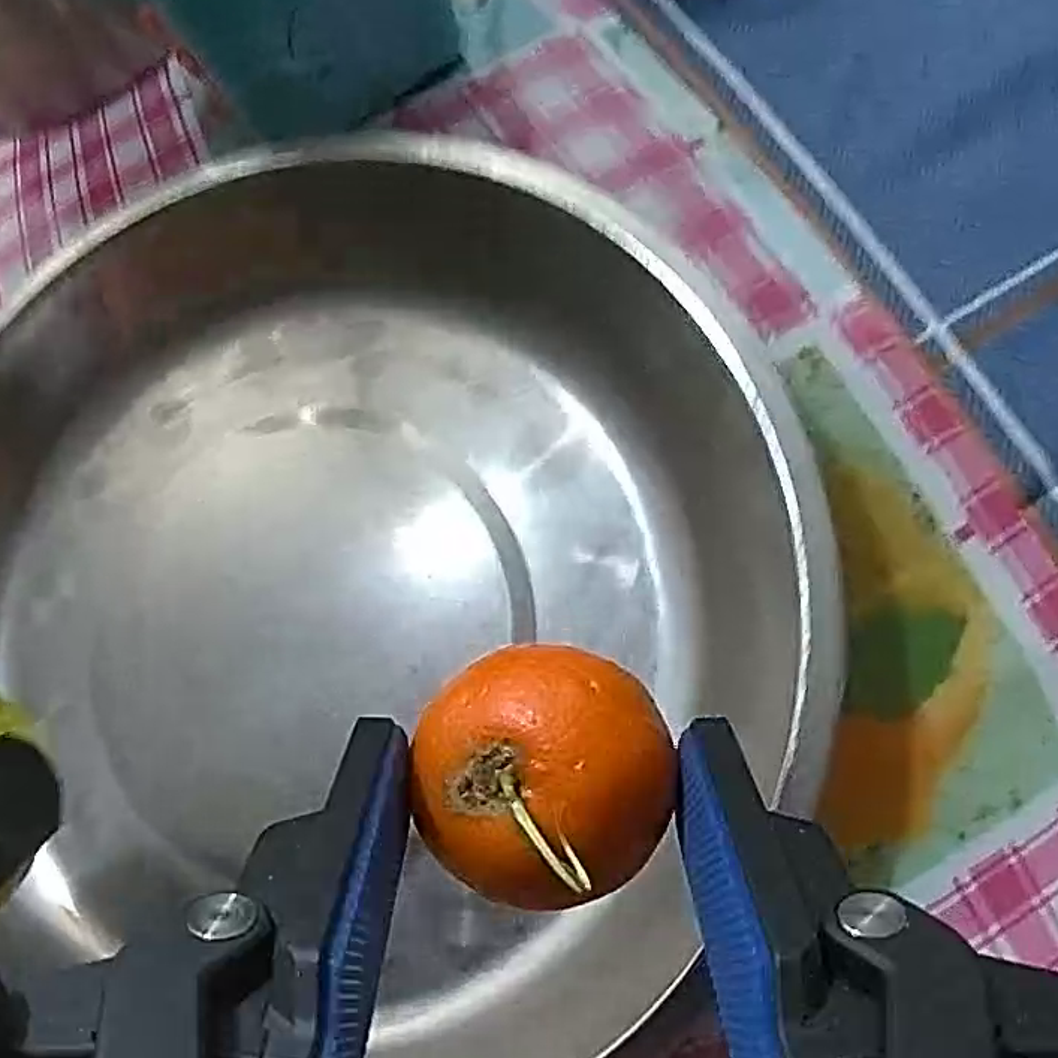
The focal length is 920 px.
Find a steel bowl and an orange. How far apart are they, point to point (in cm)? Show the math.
Steel bowl: pixel (298, 231), depth ≈ 22.1 cm
Orange: pixel (543, 777), depth ≈ 10.7 cm
Gap in the image plane ≈ 12.0 cm
Depth gap = 22.1 − 10.7 = 11.4 cm
Total distance = √(gap in the image plane² + depth gap²) = √(12.0² + 11.4²) = 16.6 cm
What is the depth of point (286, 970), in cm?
7.2
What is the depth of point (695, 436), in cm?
18.7
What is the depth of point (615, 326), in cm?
19.7
